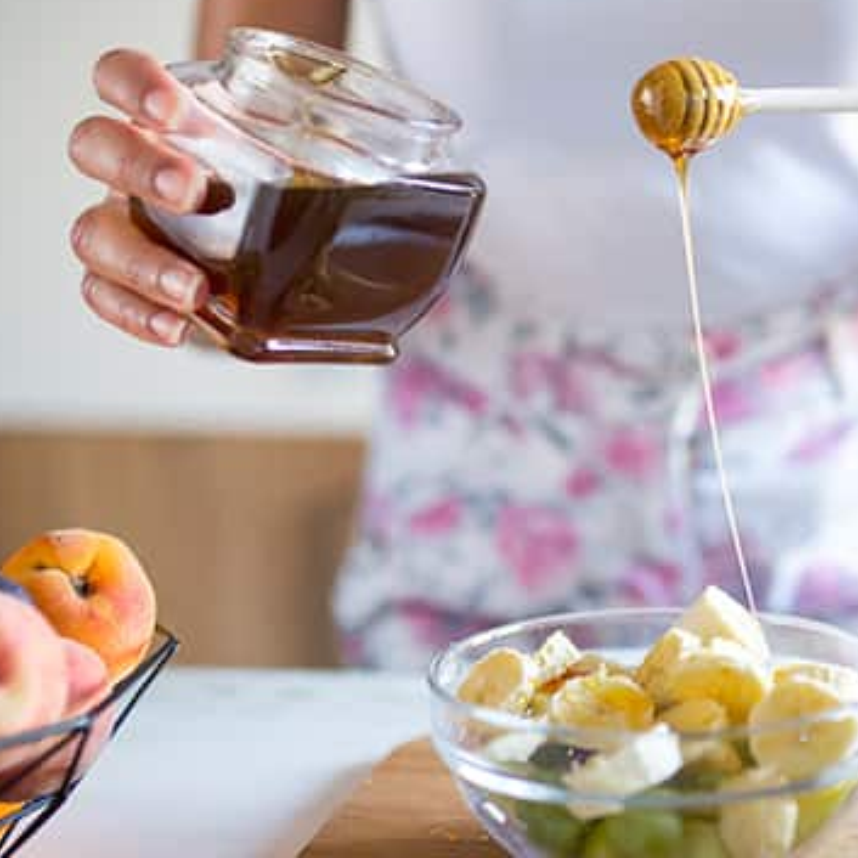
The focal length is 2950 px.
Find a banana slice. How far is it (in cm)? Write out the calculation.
Location: (625, 769)
Edge pixels: (572, 805), (676, 742)
Size in the image = sqrt((676 - 572)^2 + (805 - 742)^2) = 122 px
Real size: about 4.2 cm
Depth = focal length * real size / size in the image = 2950 * 4.2 / 122 = 101.6 cm
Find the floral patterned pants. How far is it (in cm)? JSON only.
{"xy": [642, 480], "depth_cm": 156.1}
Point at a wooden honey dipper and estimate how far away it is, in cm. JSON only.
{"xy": [723, 103], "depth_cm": 115.9}
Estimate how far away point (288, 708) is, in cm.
132.3
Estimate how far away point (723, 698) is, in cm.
105.0
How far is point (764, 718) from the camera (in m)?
1.035
